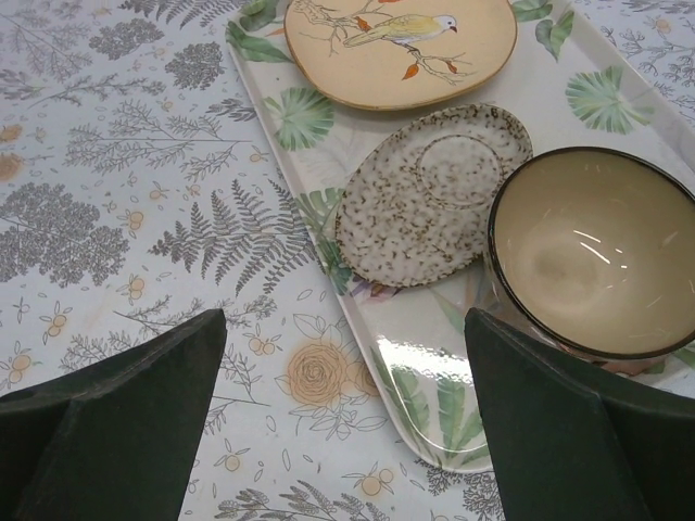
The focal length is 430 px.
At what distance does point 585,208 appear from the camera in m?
0.28

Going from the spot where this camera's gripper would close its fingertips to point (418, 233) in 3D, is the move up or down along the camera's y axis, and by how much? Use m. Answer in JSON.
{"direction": "up", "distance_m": 0.042}

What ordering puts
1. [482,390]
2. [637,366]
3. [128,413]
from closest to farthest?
[128,413], [482,390], [637,366]

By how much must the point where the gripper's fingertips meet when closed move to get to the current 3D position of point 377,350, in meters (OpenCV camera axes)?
(0.021, 0.038, 0.140)

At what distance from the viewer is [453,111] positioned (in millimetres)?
334

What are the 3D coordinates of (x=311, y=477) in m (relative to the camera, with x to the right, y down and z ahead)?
(-0.023, 0.133, 0.266)

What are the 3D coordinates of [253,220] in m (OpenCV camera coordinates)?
(-0.075, -0.035, 0.339)

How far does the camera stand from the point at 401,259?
305 mm

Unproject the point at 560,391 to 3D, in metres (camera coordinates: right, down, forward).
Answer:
(0.041, 0.024, 0.082)

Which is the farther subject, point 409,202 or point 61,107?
point 61,107

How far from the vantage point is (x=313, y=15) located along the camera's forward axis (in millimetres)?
398

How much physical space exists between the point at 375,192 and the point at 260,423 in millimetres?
184

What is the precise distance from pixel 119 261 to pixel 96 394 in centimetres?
28.9

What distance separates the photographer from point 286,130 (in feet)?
1.20

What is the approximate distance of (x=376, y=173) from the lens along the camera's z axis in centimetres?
33.1

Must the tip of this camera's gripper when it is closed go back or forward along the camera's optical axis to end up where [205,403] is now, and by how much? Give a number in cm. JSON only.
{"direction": "back", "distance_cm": 2.0}

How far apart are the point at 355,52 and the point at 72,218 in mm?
282

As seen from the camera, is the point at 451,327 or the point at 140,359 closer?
the point at 140,359

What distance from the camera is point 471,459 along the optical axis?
0.859 ft

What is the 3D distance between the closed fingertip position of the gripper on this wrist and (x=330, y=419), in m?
0.15

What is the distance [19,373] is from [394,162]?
316 millimetres

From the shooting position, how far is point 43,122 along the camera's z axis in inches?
15.37

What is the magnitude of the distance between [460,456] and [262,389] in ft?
0.44

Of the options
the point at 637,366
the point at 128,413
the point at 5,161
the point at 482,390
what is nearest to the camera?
the point at 128,413

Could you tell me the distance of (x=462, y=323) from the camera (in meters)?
0.29

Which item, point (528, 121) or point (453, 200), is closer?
point (453, 200)

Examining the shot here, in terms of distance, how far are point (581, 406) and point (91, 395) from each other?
8.7cm
